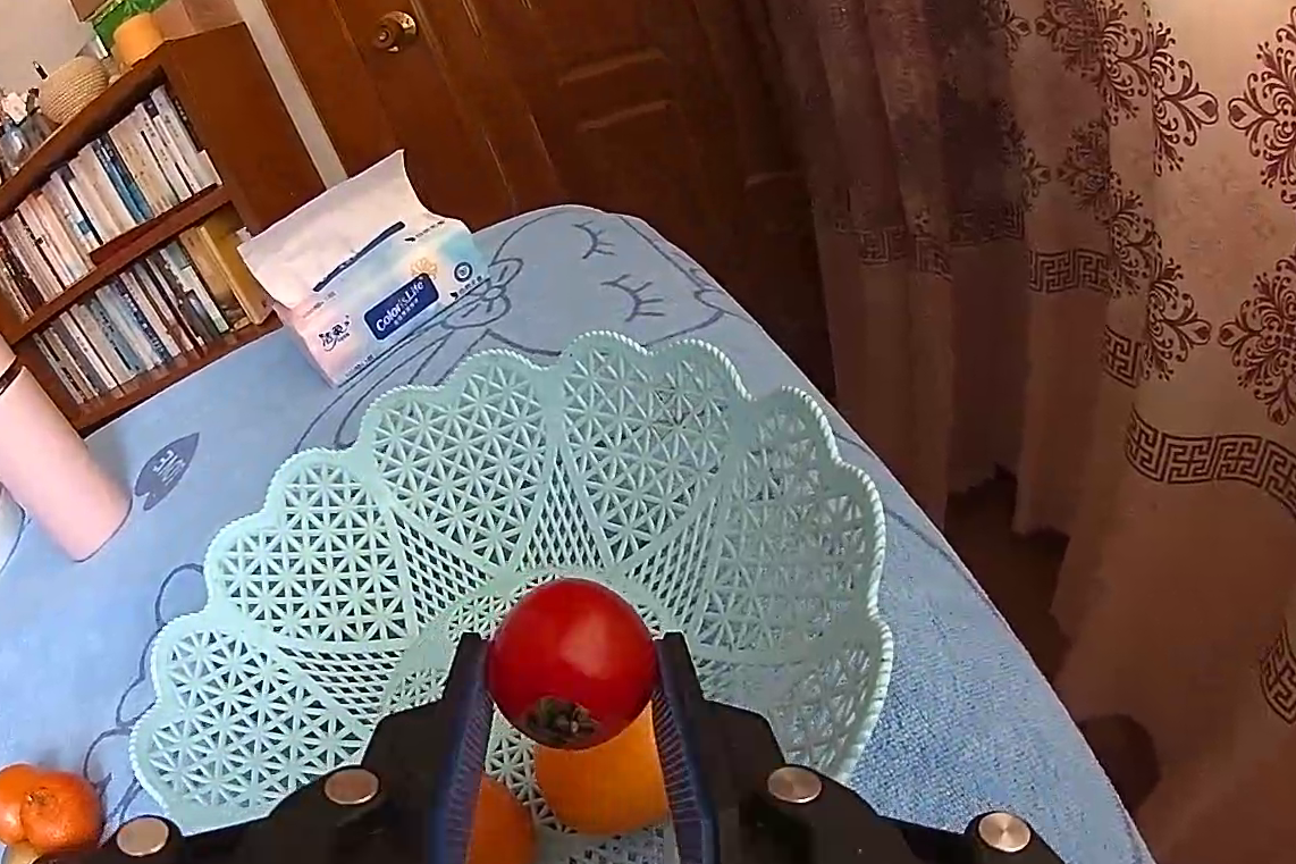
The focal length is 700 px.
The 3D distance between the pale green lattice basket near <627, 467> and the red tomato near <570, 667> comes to 13.2cm.
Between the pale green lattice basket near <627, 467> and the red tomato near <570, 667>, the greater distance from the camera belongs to the pale green lattice basket.
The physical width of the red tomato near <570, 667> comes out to 2.7cm.
